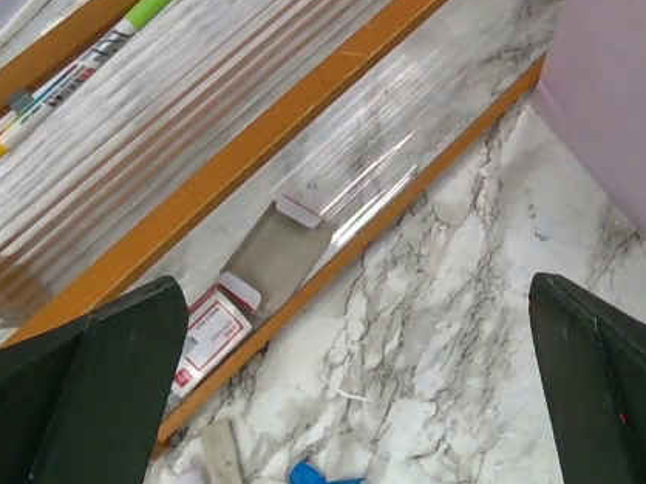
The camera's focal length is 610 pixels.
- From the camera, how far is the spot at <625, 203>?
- 41.8 cm.
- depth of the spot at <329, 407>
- 42.7 cm.
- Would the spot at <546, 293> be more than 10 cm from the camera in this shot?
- Yep.
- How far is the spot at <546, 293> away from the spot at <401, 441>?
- 30.7 cm.
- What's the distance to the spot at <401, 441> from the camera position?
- 41.5 cm.
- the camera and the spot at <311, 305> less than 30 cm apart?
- Nope.
